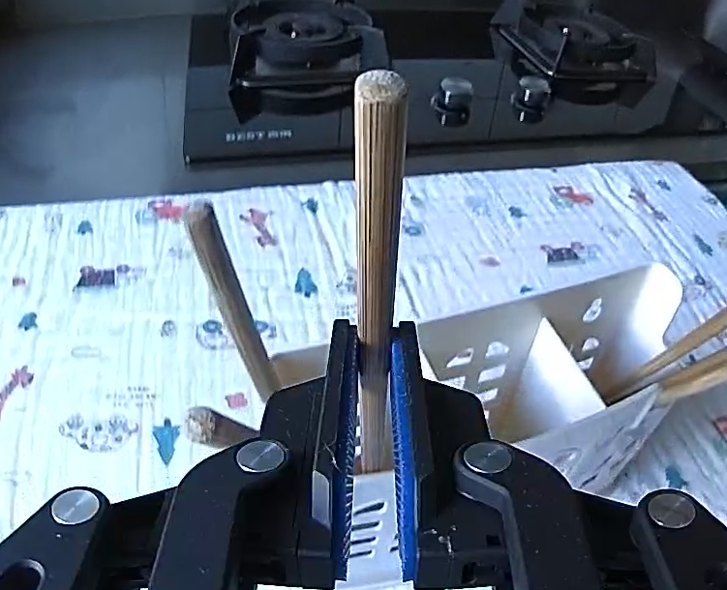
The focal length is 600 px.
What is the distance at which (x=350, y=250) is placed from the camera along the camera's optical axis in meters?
0.478

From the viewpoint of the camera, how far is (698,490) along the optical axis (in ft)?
1.090

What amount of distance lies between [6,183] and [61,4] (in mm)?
467

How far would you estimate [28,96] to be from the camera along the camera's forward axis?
2.118ft

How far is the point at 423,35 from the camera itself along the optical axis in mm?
855

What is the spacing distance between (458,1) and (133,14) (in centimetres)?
56.9

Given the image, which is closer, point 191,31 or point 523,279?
point 523,279

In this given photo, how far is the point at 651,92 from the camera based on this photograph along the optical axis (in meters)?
0.795

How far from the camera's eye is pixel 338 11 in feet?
2.488

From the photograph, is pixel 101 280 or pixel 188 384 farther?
pixel 101 280

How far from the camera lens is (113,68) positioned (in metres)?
0.710

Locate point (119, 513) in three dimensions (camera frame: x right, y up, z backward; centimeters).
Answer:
(-3.3, -3.1, -7.3)

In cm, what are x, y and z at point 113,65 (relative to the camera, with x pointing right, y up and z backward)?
(-34.5, 30.1, -72.0)

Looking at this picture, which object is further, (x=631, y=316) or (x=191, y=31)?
(x=191, y=31)

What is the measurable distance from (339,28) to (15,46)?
0.512m

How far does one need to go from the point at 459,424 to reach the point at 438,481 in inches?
0.70

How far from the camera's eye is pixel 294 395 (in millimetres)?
104

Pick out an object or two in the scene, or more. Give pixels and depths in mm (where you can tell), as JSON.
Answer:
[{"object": "white utensil holder", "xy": [573, 338]}, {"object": "upright chopstick", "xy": [377, 241]}, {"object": "printed cloth", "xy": [30, 338], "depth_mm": 384}, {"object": "leaning chopstick", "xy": [225, 298]}]
